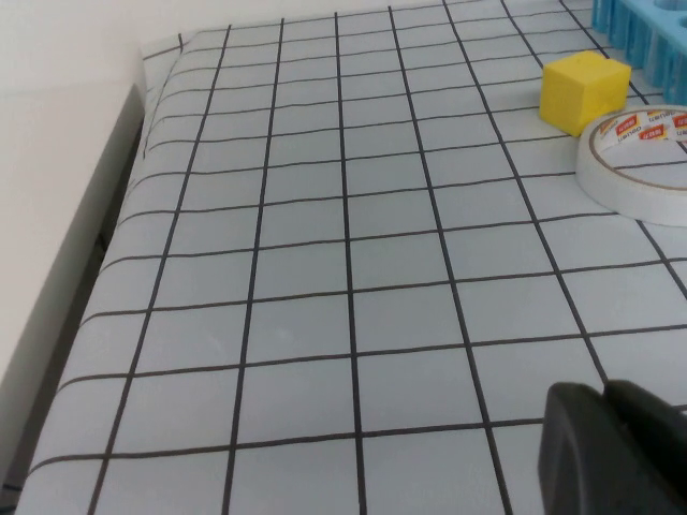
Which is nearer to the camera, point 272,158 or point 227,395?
point 227,395

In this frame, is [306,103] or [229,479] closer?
[229,479]

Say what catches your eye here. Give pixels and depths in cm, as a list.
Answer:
- rack (644, 32): 45.1 cm

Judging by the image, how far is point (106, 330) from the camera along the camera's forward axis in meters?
0.314

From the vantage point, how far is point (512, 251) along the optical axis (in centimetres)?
33.0

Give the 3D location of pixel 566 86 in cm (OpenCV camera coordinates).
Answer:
(13.2, -10.8, 39.6)

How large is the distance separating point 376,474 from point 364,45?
16.31 inches

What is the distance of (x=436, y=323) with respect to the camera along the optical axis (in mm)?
297

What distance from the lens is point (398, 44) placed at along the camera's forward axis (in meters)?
0.552

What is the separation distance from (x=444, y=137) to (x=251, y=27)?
28.2 centimetres

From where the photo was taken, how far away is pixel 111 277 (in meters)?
0.346

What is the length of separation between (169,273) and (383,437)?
154 mm

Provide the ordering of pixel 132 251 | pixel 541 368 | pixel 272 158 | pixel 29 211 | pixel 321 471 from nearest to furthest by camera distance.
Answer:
pixel 321 471, pixel 541 368, pixel 132 251, pixel 272 158, pixel 29 211

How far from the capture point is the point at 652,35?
0.427 m

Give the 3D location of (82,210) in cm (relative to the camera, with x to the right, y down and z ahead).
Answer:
(-19.6, -4.0, 48.8)

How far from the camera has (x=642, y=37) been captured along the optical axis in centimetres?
45.6

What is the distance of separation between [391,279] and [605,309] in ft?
0.324

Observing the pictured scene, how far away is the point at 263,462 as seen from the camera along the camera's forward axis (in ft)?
0.816
